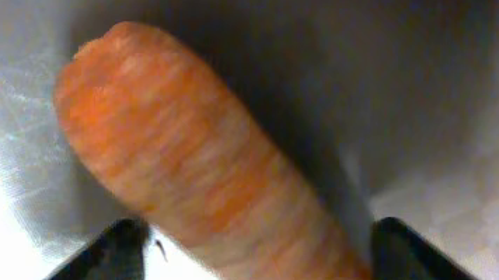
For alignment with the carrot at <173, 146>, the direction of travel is left.
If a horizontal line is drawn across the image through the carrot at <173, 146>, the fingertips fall below it.
